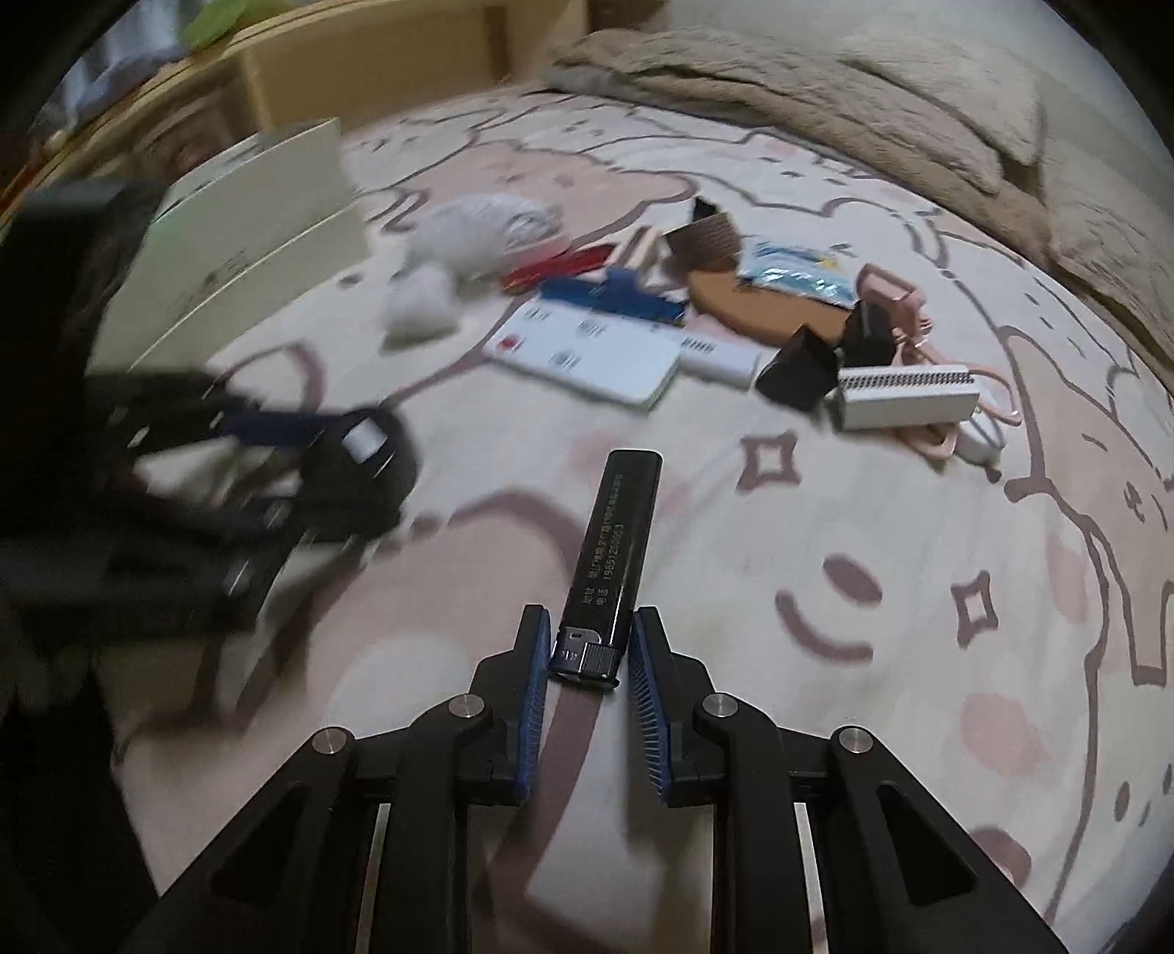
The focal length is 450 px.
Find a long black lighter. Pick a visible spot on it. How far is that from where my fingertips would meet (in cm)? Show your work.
Where the fingertips would meet: at (595, 630), depth: about 12.9 cm
Long black lighter: at (617, 544), depth: about 13.4 cm
Forward = object depth - fingertip depth = 13.4 - 12.9 = 0.5 cm
Right of the fingertips: about 0.6 cm
Down from the fingertips: about -2.5 cm
Straight-line distance = sqrt(forward^2 + right^2 + down^2) = sqrt(0.5^2 + 0.6^2 + (-2.5)^2) = 2.6 cm
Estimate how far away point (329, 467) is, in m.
0.15
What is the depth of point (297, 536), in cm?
11.0
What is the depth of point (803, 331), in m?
0.16
